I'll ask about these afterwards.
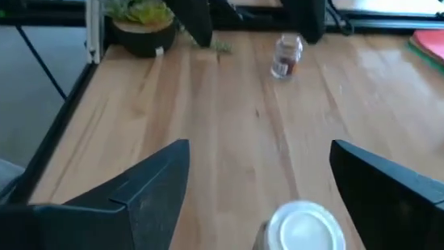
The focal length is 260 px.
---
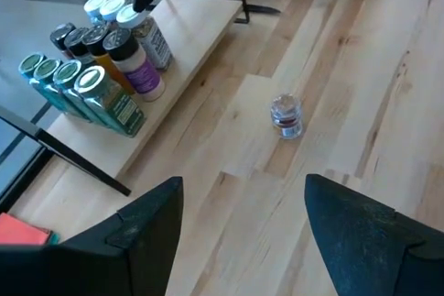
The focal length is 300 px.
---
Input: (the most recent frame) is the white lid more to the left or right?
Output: left
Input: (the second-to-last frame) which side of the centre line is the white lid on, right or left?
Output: right
